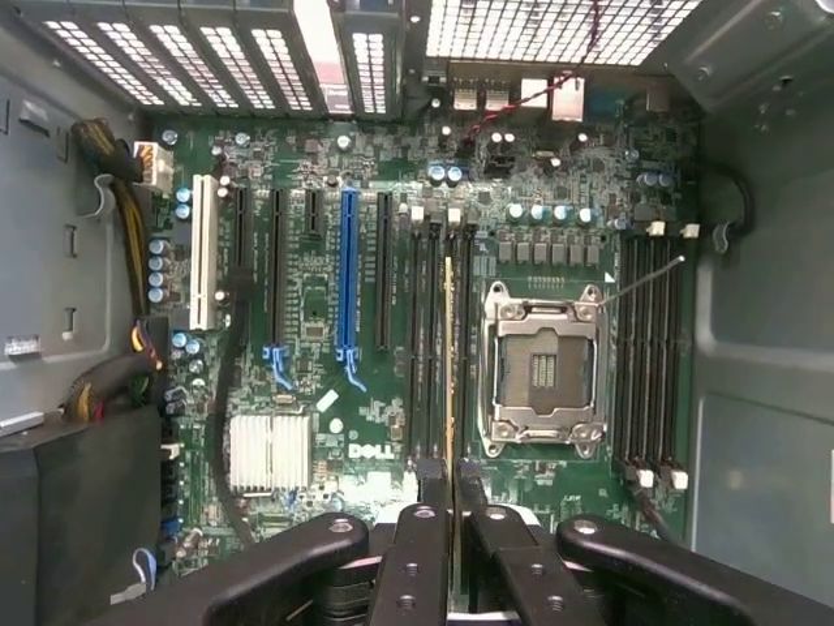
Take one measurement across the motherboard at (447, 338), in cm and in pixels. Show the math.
Actual span: about 30.6 cm
Endpoints: (171, 346), (691, 332)
Span in pixels = sqrt((691 - 171)^2 + (346 - 332)^2) = 520 px
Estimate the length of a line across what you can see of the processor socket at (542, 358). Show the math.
Actual span: about 8.4 cm
Endpoints: (540, 443), (545, 300)
Span in pixels = sqrt((545 - 540)^2 + (443 - 300)^2) = 143 px
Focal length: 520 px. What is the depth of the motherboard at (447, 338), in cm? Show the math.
Distance = focal length * actual span / span in pixels = 520 * 30.6 / 520 = 30.6 cm
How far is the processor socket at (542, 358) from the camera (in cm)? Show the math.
Distance = focal length * actual span / span in pixels = 520 * 8.4 / 143 = 30.5 cm
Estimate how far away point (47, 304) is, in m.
0.223
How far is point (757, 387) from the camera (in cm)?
25.7
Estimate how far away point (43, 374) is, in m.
0.221
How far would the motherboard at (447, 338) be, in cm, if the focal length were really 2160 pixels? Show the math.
Distance = focal length * actual span / span in pixels = 2160 * 30.6 / 520 = 127.1 cm
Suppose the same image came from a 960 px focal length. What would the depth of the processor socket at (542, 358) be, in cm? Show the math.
Distance = focal length * actual span / span in pixels = 960 * 8.4 / 143 = 56.4 cm
